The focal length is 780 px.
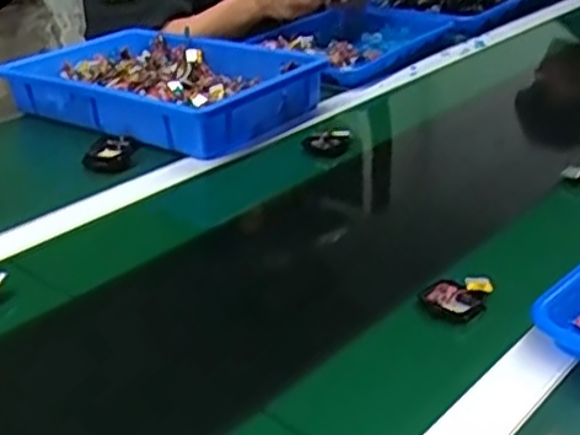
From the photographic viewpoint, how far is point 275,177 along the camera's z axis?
875mm

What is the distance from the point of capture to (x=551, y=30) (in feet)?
6.426

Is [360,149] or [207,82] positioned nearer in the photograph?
[207,82]

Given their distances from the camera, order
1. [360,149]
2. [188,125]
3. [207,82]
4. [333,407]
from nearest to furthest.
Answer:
[333,407] → [188,125] → [207,82] → [360,149]

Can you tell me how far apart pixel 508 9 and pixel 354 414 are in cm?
92.6

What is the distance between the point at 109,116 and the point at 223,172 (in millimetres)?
158

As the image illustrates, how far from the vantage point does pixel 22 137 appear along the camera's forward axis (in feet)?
3.311

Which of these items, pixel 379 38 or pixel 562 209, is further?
pixel 379 38

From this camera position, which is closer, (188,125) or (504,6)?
(188,125)

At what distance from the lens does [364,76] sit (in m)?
1.090

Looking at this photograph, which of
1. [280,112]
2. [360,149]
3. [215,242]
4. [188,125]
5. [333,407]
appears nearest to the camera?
[333,407]

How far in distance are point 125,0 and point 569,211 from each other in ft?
2.528

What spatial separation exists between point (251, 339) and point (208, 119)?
1043 millimetres

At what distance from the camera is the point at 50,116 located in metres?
0.979

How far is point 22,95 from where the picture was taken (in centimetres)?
99.7

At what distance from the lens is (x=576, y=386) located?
517 mm

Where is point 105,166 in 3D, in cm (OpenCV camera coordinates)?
(-19.6, -5.4, 82.8)

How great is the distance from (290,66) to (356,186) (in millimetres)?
1834

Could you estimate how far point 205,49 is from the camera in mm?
1076

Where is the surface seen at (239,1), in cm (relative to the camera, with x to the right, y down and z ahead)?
(-7.8, -33.2, 119.9)

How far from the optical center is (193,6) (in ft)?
4.264

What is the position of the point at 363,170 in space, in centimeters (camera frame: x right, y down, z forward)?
(25.8, -16.7, 274.5)

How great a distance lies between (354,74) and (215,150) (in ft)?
0.989
